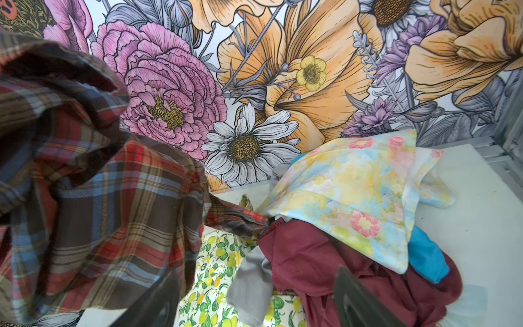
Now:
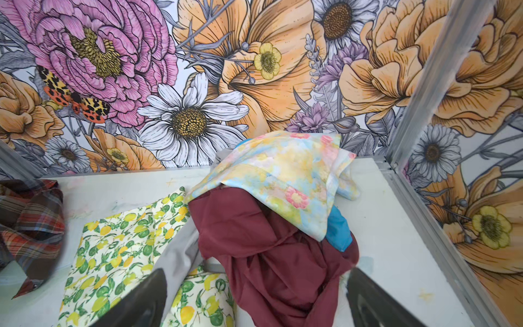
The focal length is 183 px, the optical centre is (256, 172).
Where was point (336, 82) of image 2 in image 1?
[401, 69]
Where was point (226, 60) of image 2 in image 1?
[268, 86]
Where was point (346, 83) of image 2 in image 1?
[416, 66]
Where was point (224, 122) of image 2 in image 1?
[275, 140]
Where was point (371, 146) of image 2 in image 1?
[467, 128]
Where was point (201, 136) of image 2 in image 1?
[256, 157]
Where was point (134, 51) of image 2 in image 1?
[190, 102]
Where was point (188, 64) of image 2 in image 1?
[234, 99]
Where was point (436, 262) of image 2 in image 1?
out of view
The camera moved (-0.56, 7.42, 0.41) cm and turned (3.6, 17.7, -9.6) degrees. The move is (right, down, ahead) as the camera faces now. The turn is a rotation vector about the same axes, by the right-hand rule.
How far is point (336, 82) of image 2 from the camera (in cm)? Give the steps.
In image 1: (401, 69)
Lens distortion: small, but non-square pixels can throw off triangulation
Depth by eye ≈ 41.5 cm
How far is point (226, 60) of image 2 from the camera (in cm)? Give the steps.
In image 1: (268, 86)
Lens distortion: small, but non-square pixels can throw off triangulation
Depth by eye ≈ 39.9 cm
